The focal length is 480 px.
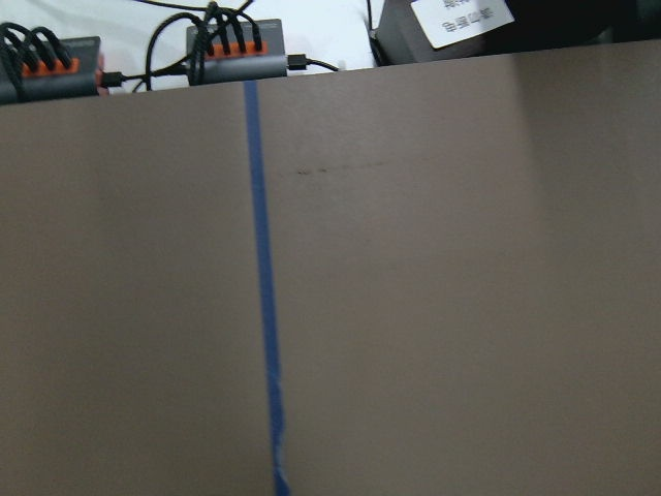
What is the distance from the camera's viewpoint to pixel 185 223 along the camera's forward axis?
345 millimetres

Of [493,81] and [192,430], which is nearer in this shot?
[192,430]

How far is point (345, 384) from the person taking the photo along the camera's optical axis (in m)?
0.33

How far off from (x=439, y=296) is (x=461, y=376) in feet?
0.19

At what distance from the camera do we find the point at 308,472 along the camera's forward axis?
0.32 metres

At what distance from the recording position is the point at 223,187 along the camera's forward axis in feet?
1.15

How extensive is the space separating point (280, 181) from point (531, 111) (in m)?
0.20

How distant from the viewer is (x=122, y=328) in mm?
330

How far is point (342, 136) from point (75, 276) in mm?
216

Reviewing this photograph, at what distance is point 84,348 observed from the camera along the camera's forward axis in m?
0.33

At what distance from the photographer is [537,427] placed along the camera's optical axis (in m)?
0.33

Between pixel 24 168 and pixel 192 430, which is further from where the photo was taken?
pixel 24 168

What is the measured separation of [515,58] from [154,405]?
1.235ft

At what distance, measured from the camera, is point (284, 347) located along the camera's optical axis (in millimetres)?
333

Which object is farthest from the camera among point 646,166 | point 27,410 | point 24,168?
point 646,166

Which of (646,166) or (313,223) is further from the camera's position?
(646,166)

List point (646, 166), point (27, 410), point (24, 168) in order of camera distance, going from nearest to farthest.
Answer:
point (27, 410), point (24, 168), point (646, 166)

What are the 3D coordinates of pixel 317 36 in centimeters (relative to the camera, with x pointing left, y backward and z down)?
(1.5, -49.5, -21.8)

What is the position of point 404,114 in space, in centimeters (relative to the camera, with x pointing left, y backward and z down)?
(-5.6, -36.8, -10.2)

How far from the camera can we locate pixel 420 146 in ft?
1.20

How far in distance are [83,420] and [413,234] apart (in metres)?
0.26

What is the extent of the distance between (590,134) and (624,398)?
0.20 m

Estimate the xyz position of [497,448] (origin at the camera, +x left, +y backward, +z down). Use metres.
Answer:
(-0.114, -0.329, 0.140)
